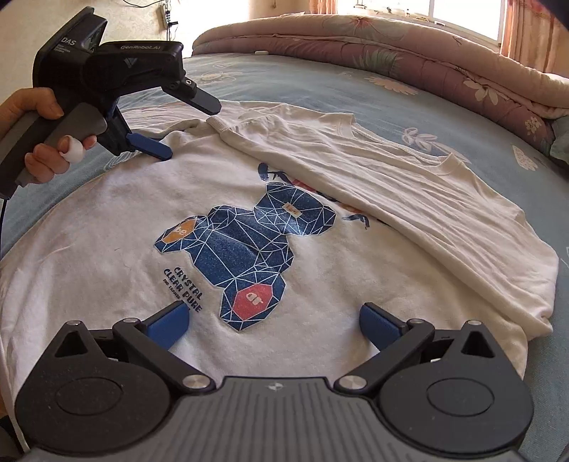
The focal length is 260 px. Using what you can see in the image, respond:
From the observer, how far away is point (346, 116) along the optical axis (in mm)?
340

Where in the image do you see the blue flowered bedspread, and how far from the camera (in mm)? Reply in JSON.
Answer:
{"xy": [445, 117], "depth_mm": 424}

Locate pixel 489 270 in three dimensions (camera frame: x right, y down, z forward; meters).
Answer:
(0.163, 0.020, 0.152)

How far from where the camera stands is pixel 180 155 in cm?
27.1

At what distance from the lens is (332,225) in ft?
0.63

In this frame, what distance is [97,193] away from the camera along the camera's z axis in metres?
0.23

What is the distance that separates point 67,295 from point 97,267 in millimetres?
35

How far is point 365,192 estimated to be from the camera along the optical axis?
213mm

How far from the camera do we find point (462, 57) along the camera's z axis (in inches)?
18.93

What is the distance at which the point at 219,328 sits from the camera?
14.1 centimetres

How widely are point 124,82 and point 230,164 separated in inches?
5.26

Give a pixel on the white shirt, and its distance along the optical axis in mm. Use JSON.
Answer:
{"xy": [107, 249], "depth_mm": 180}

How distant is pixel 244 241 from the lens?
0.18 meters

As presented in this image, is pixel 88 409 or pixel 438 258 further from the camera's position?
pixel 438 258

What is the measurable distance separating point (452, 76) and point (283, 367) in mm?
867

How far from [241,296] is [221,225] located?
63mm

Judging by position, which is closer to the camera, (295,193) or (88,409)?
(88,409)

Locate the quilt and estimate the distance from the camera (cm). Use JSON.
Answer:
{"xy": [391, 53], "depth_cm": 62.2}

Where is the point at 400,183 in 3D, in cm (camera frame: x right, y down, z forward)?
(11.9, -5.8, 22.8)

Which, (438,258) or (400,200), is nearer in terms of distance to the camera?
(438,258)
